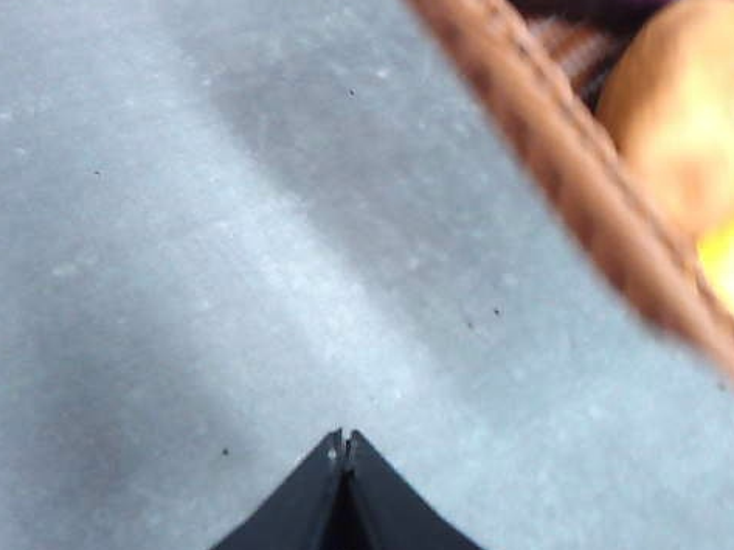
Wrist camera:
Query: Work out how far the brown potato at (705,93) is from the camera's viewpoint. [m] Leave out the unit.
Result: 0.246
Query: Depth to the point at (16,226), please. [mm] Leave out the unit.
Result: 485
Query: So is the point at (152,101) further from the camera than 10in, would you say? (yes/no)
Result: Yes
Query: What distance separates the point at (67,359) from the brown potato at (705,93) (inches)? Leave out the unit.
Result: 14.6
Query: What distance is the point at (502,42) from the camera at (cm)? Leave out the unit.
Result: 22.9
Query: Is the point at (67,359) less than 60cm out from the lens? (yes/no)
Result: Yes
